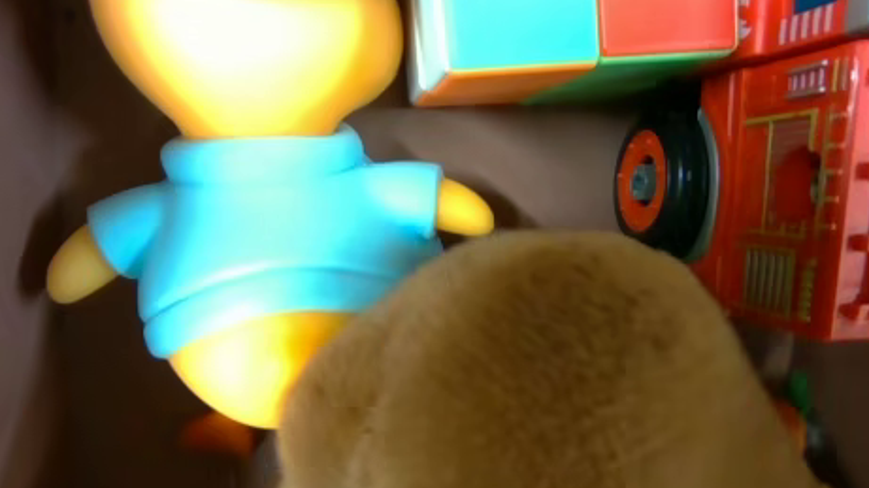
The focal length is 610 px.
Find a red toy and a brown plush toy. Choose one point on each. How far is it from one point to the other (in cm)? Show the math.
Red toy: at (851, 208), depth ≈ 9.6 cm
Brown plush toy: at (540, 455), depth ≈ 7.3 cm
Offset across the image ≈ 6.1 cm
Depth offset = 9.6 - 7.3 = 2.3 cm
Straight-line distance = √(offset across the image² + depth offset²) = √(6.1² + 2.3²) = 6.5 cm
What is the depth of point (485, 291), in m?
0.080
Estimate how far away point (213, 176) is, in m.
0.100
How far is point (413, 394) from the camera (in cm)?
7.6
